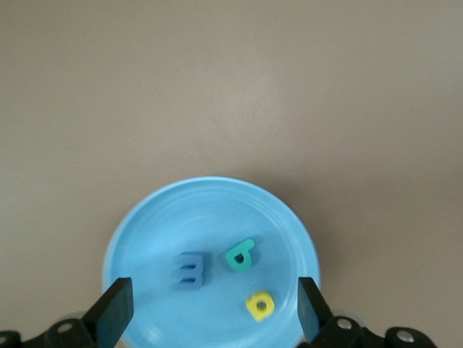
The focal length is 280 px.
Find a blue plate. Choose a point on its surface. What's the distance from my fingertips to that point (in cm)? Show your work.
Where the fingertips would meet: at (216, 283), depth ≈ 16.4 cm
Blue plate: at (205, 215), depth ≈ 26.3 cm
Forward = object depth − fingertip depth = 26.3 − 16.4 = 9.9 cm
Right of the fingertips ≈ -1.6 cm
Down from the fingertips ≈ -2.6 cm
Straight-line distance = √(forward² + right² + down²) = √(9.9² + (-1.6)² + (-2.6)²) = 10.4 cm
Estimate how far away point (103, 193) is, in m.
0.27
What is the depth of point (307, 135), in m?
0.27
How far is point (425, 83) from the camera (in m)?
0.27
